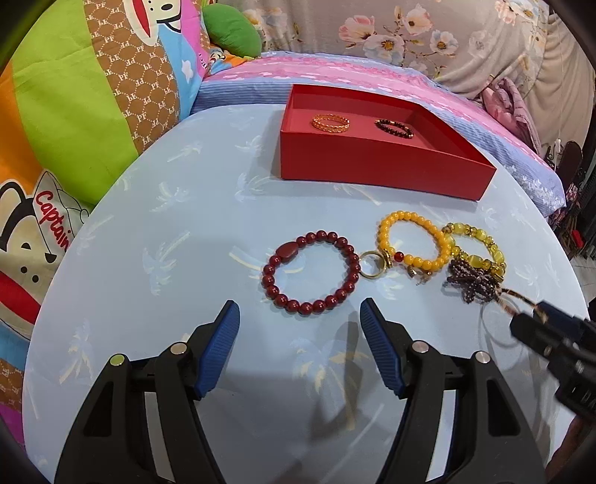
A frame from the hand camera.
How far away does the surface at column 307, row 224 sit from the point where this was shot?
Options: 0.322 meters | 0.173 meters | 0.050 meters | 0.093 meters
0.173 meters
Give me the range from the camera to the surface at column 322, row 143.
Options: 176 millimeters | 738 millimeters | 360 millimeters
176 millimeters
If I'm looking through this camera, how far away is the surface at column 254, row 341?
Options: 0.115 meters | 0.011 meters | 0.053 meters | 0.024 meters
0.115 meters
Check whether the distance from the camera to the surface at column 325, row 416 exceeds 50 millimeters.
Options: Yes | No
Yes
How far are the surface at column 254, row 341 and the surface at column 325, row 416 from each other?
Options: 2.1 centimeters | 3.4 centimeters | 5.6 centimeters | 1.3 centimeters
5.6 centimeters
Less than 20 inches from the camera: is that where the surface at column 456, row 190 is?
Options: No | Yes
Yes
